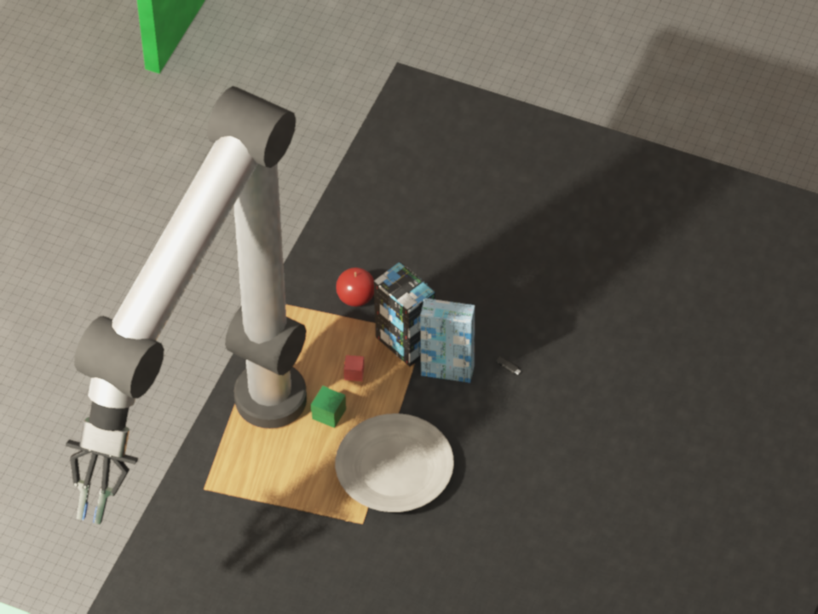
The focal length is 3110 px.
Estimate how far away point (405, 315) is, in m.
5.335
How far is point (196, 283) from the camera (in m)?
6.414
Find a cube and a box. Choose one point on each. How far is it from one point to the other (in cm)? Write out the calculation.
Cube: pixel (328, 407), depth ≈ 534.0 cm
Box: pixel (447, 340), depth ≈ 533.7 cm
Offset across the image ≈ 23.5 cm
Depth offset = 534.0 - 533.7 = 0.3 cm
Distance = sqrt(offset across the image^2 + depth offset^2) = sqrt(23.5^2 + 0.3^2) = 23.5 cm
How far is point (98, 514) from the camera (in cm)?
488.5
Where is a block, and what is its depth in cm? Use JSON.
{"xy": [354, 367], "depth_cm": 540.5}
